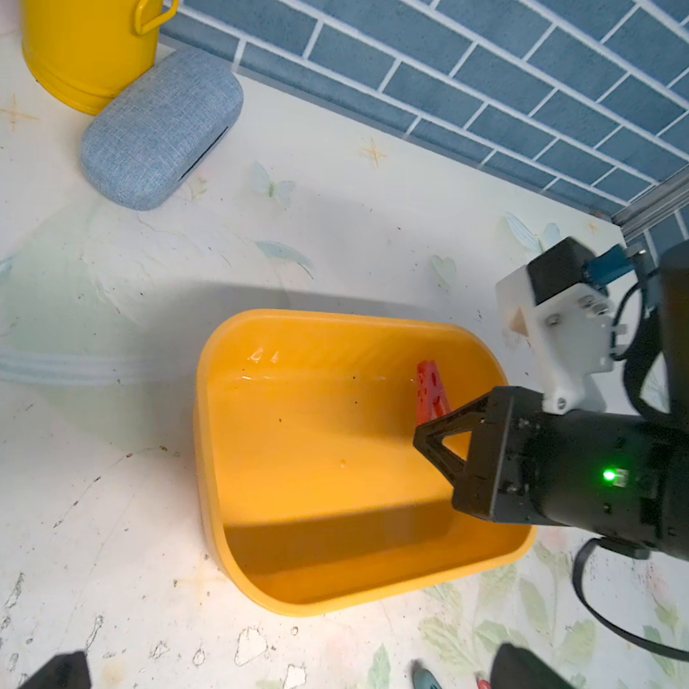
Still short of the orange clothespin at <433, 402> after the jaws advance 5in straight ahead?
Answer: Yes.
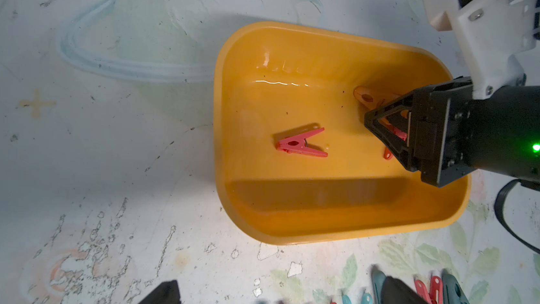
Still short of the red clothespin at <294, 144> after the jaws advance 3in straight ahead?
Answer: Yes.
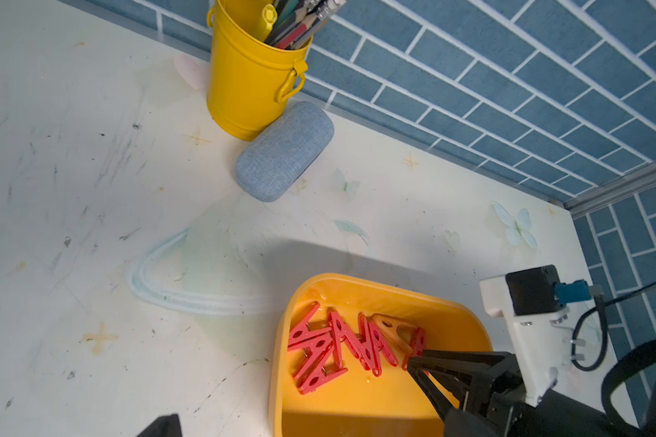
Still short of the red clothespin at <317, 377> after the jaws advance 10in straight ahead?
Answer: No.
